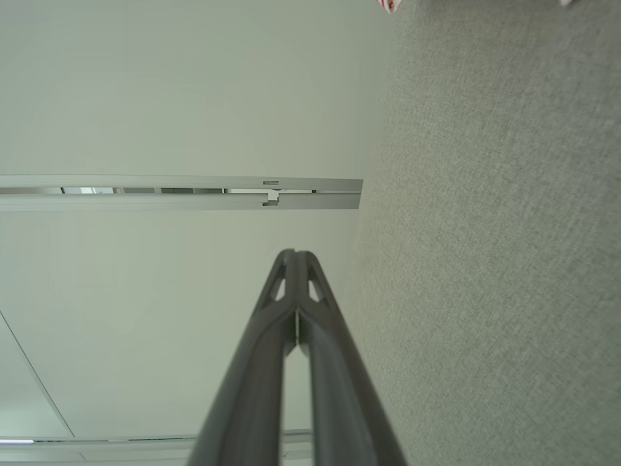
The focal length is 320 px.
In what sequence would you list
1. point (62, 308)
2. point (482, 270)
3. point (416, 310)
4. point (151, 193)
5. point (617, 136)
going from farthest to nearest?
point (62, 308)
point (151, 193)
point (416, 310)
point (482, 270)
point (617, 136)

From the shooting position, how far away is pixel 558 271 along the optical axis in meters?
0.14

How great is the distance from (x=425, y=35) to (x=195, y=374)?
1011 mm

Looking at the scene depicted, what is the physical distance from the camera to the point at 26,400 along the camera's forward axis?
907 millimetres

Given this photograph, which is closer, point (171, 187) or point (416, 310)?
point (416, 310)

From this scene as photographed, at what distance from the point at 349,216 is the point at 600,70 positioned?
658 millimetres

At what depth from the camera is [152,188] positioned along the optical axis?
679mm

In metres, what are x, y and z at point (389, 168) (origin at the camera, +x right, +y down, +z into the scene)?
(0.076, -0.062, 0.320)

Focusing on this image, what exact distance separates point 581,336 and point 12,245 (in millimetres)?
942

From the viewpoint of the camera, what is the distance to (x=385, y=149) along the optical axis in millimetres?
334

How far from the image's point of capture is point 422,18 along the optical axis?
0.26m

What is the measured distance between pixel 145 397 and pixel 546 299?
44.88 inches

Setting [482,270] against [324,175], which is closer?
[482,270]

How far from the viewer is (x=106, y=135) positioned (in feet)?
2.01

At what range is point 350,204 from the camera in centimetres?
76.6

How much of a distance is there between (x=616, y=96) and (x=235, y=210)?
2.178ft

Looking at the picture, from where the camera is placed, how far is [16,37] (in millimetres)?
506

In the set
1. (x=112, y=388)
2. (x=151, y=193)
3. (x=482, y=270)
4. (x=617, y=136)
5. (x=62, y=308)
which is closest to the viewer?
(x=617, y=136)

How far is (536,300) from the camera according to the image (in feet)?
0.51

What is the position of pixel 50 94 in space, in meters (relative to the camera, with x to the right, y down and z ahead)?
(-0.482, -0.258, 0.558)

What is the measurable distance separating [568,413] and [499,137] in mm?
132

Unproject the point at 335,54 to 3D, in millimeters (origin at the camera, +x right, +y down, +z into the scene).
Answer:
(47, -335, 613)

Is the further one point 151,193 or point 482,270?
point 151,193
